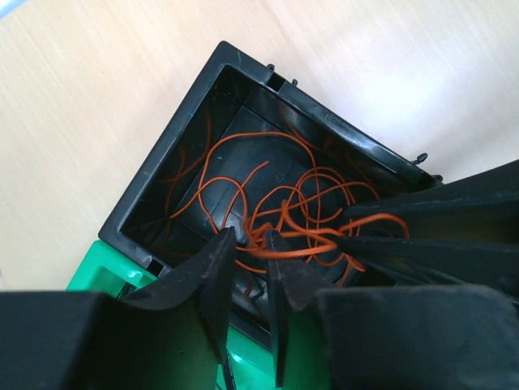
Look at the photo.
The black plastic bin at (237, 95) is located 9.5 centimeters from the end effector's fingertips.
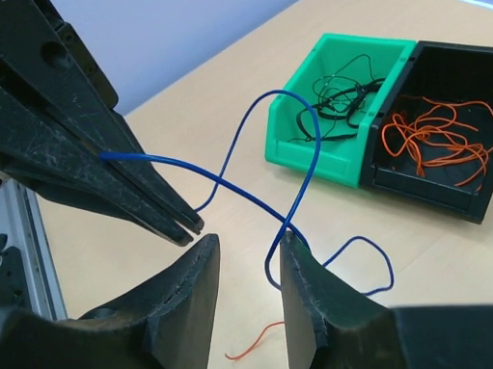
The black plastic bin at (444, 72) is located 38.7 centimeters from the end effector's fingertips.
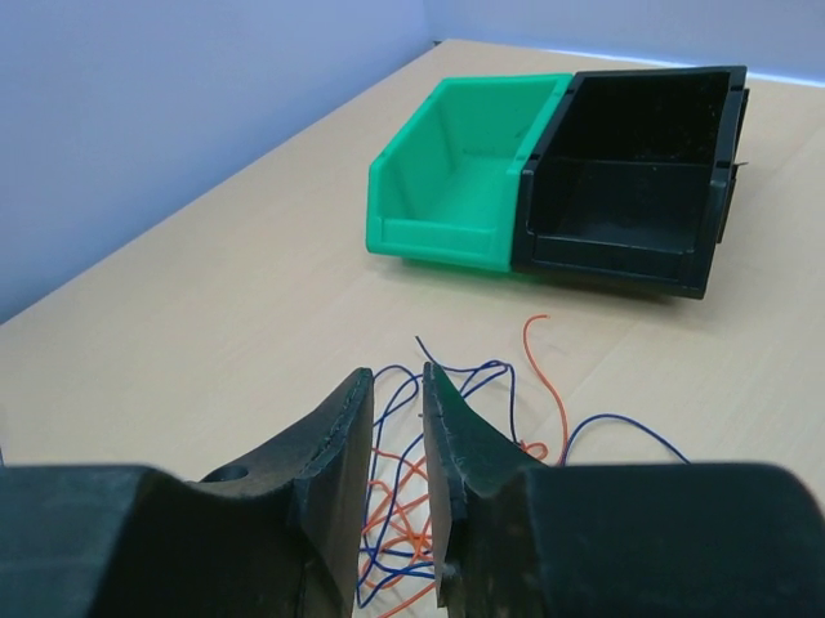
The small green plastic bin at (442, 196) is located 34.6 centimeters from the end effector's fingertips.
